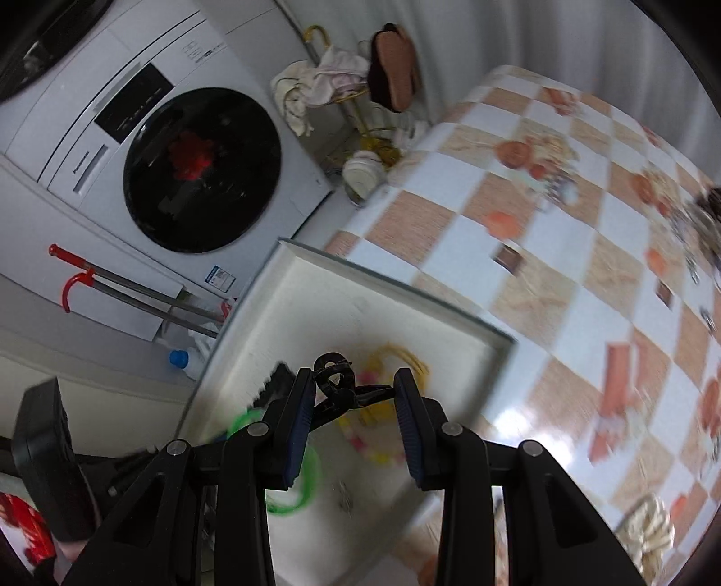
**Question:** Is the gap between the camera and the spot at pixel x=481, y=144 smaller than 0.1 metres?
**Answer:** no

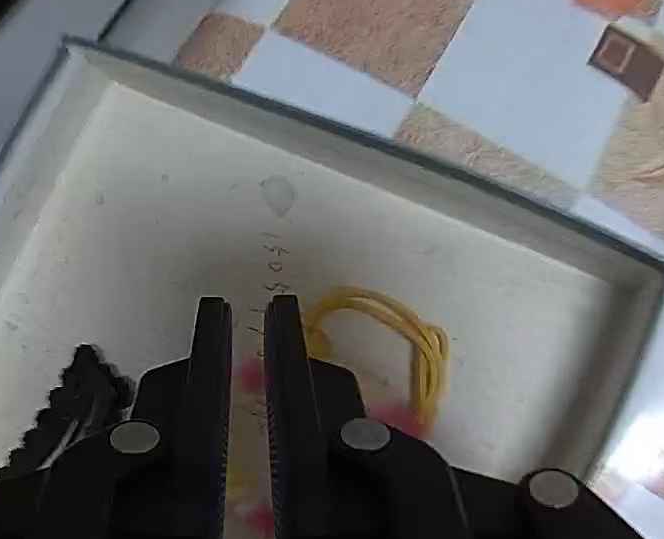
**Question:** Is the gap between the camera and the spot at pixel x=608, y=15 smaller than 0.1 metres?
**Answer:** no

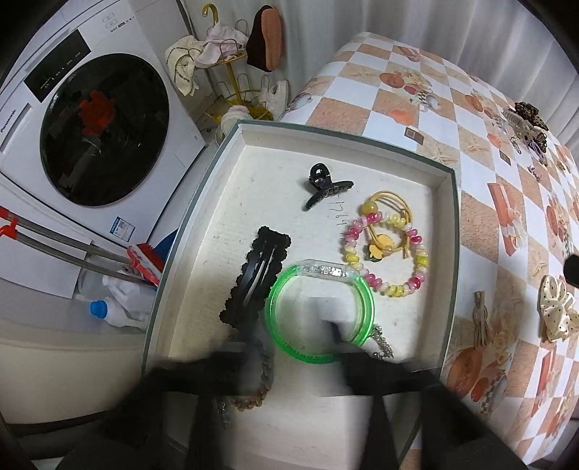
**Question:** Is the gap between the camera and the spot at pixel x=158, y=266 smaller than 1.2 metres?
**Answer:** yes

